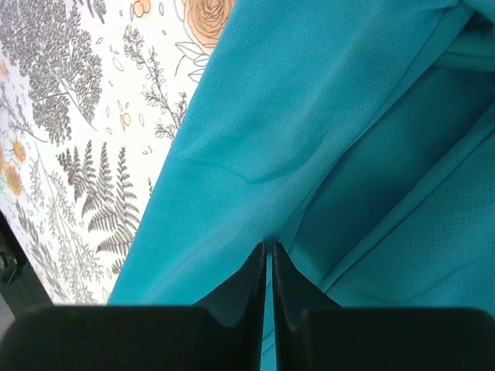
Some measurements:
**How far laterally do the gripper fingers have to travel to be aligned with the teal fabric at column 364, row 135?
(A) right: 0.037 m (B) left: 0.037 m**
(A) right: 0.037 m

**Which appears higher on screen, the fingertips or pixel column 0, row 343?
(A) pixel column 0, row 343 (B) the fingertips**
(B) the fingertips

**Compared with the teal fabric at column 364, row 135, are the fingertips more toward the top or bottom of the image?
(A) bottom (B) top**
(A) bottom

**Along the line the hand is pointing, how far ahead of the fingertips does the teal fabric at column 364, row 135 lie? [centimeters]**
2.2 cm

